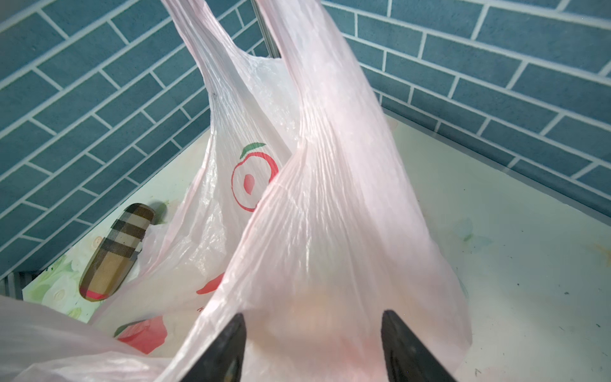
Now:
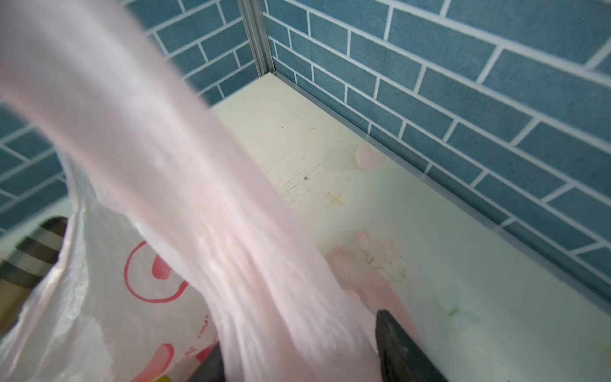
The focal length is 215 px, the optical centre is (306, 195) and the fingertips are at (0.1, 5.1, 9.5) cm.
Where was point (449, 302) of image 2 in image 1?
[463, 231]
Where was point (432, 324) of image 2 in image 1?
[449, 249]
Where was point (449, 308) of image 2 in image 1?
[463, 236]
